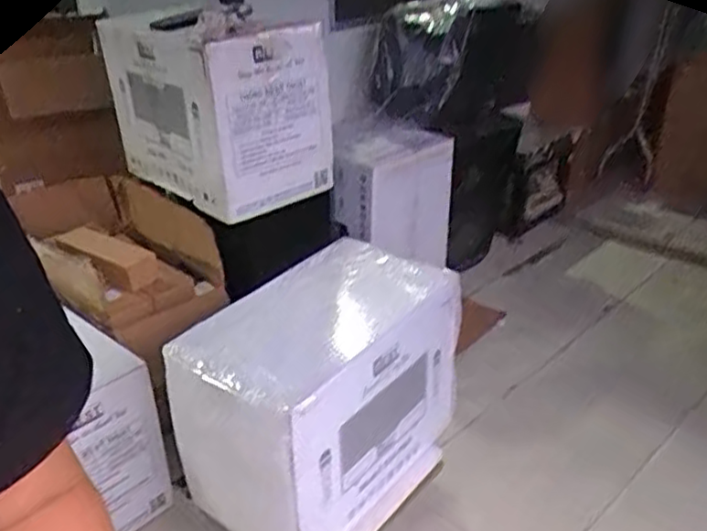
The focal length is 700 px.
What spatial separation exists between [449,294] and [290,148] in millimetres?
482

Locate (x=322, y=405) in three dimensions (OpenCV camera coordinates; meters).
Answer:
(-0.055, 0.243, 1.217)

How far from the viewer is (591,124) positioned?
253.9 cm

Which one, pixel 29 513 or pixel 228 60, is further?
pixel 228 60

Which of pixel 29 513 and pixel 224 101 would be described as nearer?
pixel 29 513

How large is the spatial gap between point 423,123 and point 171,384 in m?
1.128

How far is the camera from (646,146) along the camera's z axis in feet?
7.907

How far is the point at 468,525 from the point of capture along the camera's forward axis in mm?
1578

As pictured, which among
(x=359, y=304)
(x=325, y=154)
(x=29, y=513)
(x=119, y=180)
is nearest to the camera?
(x=29, y=513)

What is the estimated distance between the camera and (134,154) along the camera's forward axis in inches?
72.97

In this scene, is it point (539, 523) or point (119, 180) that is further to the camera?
point (119, 180)

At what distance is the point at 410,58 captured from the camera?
6.996 ft

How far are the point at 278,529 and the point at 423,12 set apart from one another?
5.318ft

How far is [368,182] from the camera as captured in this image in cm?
198.9

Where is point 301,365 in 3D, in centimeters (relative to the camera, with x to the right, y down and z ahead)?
(-9.2, 17.6, 122.9)

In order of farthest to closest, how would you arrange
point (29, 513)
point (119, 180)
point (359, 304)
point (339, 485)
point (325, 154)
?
point (119, 180), point (325, 154), point (359, 304), point (339, 485), point (29, 513)

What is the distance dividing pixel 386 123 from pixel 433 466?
1.037 metres

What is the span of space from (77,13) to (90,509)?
2.385 m

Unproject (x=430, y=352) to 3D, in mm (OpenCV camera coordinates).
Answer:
(166, 190, 1532)

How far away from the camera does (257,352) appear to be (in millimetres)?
1214

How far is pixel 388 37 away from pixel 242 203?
0.900 meters

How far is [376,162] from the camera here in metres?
2.025

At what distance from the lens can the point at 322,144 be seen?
5.397 ft
